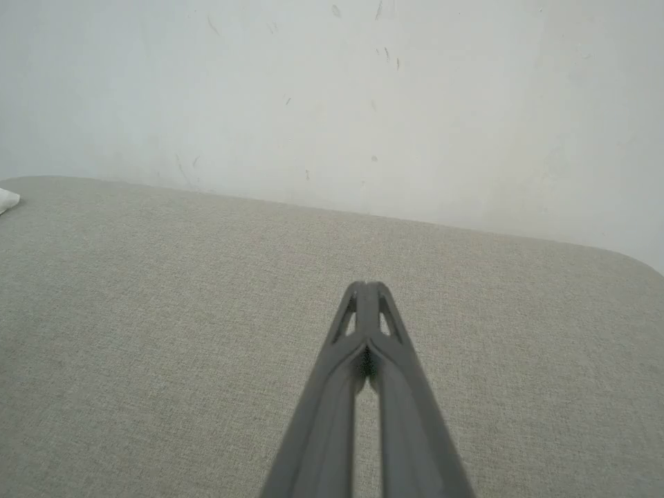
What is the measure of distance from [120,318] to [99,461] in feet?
0.384

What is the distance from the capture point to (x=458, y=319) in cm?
30.8

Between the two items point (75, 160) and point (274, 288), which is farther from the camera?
point (75, 160)

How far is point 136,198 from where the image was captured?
523mm

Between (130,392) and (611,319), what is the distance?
0.432 meters

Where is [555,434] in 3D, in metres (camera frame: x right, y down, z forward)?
(0.157, 0.131, 0.221)

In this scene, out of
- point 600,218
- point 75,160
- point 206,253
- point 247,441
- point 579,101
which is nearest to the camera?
point 247,441

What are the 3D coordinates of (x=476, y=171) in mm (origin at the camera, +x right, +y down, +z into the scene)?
(244, -132, 556)

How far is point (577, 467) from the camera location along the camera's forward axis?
20.4cm

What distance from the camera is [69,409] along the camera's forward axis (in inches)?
9.69

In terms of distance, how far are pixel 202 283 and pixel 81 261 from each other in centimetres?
13.7

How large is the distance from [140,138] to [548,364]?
76.5 centimetres

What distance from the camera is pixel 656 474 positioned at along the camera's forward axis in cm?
19.7

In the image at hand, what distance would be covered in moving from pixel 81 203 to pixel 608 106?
76.4cm

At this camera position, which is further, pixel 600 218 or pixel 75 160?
pixel 75 160

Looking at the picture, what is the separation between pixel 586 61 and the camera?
428 mm

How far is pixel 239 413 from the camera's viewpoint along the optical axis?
240 millimetres

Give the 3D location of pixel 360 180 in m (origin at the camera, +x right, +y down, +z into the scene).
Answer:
(0.052, -0.124, 0.623)

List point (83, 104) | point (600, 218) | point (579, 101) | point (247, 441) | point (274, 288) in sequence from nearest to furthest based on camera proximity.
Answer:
point (247, 441)
point (274, 288)
point (579, 101)
point (600, 218)
point (83, 104)

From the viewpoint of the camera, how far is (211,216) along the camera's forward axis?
1.530 feet

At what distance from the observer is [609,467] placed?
0.665ft

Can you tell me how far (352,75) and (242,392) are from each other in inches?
18.59

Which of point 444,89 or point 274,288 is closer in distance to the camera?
point 274,288
